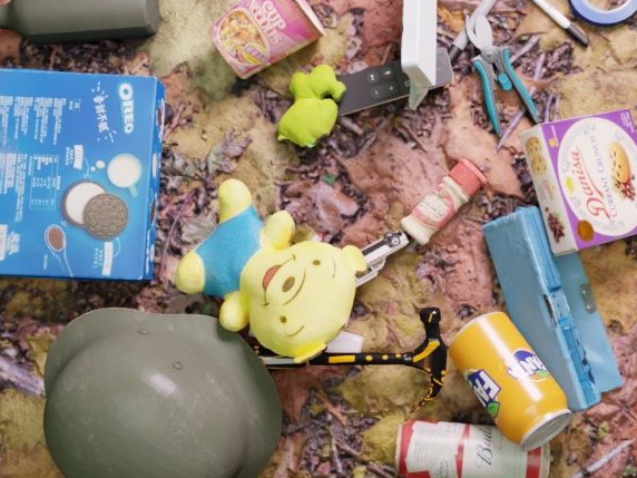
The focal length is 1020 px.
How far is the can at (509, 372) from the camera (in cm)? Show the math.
Opposite edges: (468, 322), (552, 438)
Physical size ≈ 15.7 cm
Size in the image = √((552 - 468)² + (438 - 322)²) = 143 px
Distance from the camera = focal length × physical size / size in the image = 1020 × 15.7 / 143 = 112.0 cm
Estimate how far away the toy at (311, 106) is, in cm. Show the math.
Opposite edges: (324, 64), (300, 147)
Physical size ≈ 10.0 cm
Size in the image = √((324 - 300)² + (147 - 64)²) = 86 px
Distance from the camera = focal length × physical size / size in the image = 1020 × 10.0 / 86 = 118.6 cm
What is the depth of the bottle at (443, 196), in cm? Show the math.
Opposite edges: (477, 167), (409, 236)
Physical size ≈ 11.2 cm
Size in the image = √((477 - 409)² + (236 - 167)²) = 97 px
Distance from the camera = focal length × physical size / size in the image = 1020 × 11.2 / 97 = 117.8 cm
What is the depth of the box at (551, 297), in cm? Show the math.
Opposite edges: (516, 210), (590, 408)
Physical size ≈ 24.1 cm
Size in the image = √((590 - 516)² + (408 - 210)²) = 211 px
Distance from the camera = focal length × physical size / size in the image = 1020 × 24.1 / 211 = 116.5 cm
